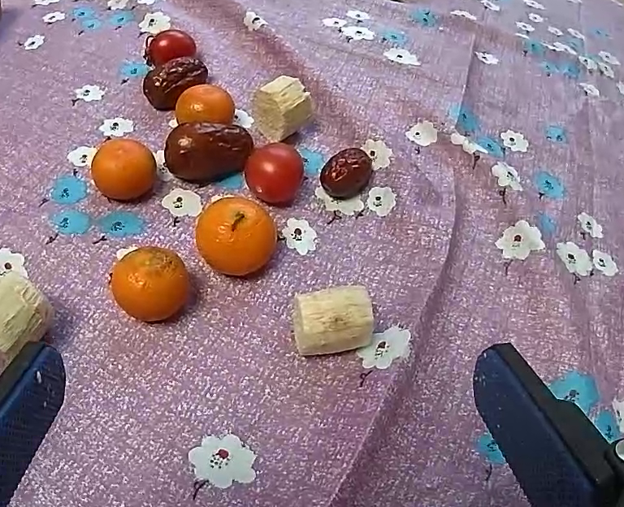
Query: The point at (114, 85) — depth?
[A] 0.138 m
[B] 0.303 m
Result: B
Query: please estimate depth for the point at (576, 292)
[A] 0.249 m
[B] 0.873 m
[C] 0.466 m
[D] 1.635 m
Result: A
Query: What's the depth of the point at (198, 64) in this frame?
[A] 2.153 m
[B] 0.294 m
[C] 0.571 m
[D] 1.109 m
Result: B
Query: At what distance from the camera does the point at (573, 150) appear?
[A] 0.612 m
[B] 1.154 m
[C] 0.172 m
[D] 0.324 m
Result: D
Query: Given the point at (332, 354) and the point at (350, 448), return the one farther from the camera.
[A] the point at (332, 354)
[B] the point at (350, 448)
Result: A
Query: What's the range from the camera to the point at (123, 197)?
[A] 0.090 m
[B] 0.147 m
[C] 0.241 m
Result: C
